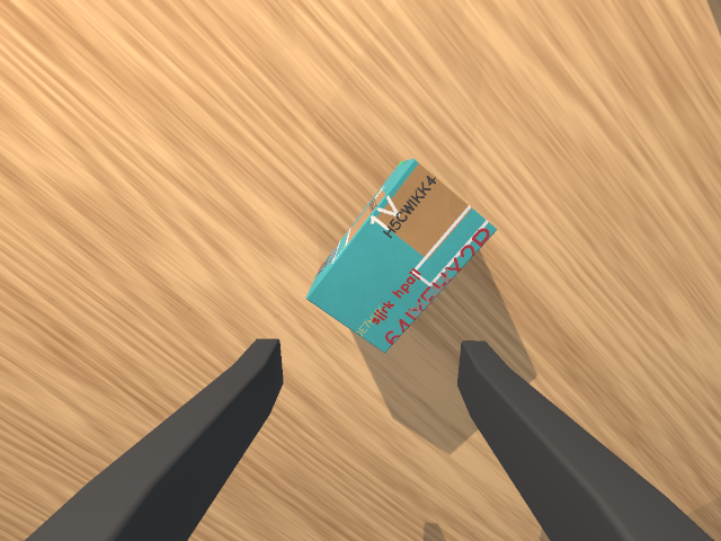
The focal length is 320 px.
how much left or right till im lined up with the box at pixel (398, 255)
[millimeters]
13 mm to the right

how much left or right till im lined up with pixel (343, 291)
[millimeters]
14 mm to the left

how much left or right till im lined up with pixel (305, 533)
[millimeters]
57 mm to the left

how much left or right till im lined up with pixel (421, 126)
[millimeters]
30 mm to the right

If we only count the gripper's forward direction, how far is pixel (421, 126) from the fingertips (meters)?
About 0.093 m

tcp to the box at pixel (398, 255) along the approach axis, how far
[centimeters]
About 3.9 cm

